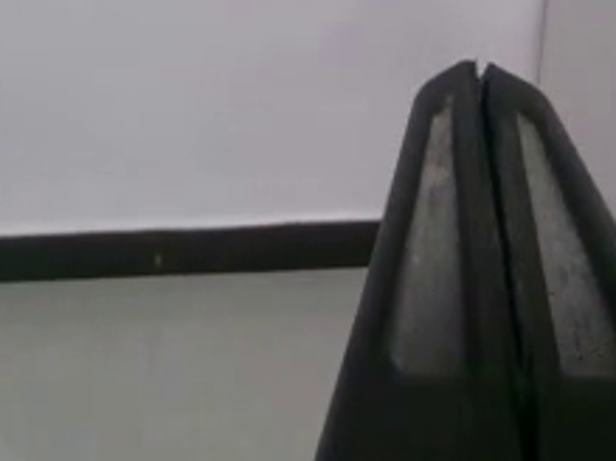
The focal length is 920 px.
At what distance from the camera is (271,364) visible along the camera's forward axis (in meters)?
0.72

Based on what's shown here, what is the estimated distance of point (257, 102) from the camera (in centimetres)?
65.1

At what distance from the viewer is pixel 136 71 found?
632mm

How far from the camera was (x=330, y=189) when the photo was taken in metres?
0.71

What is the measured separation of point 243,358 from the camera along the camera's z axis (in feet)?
2.39

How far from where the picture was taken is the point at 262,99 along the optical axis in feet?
2.13

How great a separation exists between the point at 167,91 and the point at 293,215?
148mm

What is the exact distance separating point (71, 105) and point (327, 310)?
0.25 meters

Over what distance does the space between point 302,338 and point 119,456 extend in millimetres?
157

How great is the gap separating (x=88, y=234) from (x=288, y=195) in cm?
15.9

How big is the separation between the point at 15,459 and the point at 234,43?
13.24 inches

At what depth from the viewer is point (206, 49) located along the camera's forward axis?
61.9 cm

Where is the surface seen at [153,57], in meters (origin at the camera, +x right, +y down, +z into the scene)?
(-0.104, -0.118, 0.625)

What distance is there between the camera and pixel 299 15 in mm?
599

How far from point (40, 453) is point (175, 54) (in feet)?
0.99

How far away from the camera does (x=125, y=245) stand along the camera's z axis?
0.74 meters

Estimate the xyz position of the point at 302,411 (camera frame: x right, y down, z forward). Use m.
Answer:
(-0.003, 0.134, 0.703)

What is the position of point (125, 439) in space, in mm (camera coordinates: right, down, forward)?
(-131, 150, 697)
